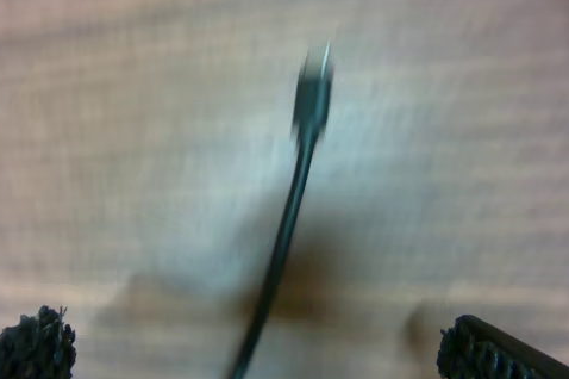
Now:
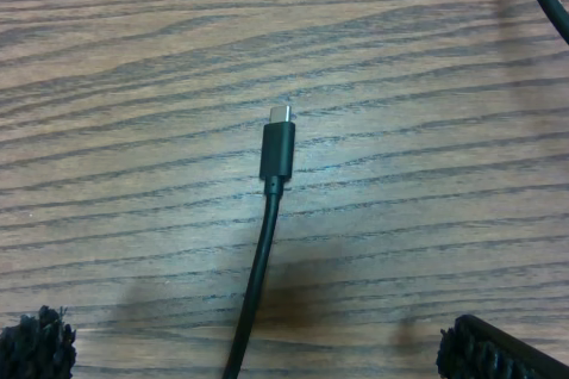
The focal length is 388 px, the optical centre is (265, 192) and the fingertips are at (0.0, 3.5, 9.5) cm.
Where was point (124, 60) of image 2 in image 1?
out of view
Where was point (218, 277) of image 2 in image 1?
[236, 257]
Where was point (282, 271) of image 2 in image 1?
[303, 252]
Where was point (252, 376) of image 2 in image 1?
[261, 373]
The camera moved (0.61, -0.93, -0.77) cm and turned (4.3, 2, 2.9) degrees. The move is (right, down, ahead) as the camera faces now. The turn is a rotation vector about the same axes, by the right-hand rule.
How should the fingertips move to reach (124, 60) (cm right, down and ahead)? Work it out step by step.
In image 1: out of view, so can't triangulate
Depth ≈ 15.1 cm
Right of the camera = (x - centre x) · depth / focal length = (124 - 265) · 15.1 / 388 = -5.5 cm
Down from the camera = (y - centre y) · depth / focal length = (60 - 192) · 15.1 / 388 = -5.1 cm
From the fingertips = (right, down, depth) - fingertips = (-5.5, -5.1, 15.1) - (0.0, 3.5, 9.5) = (-5.5, -8.6, 5.6) cm
Is that point where the fingertips would close? no
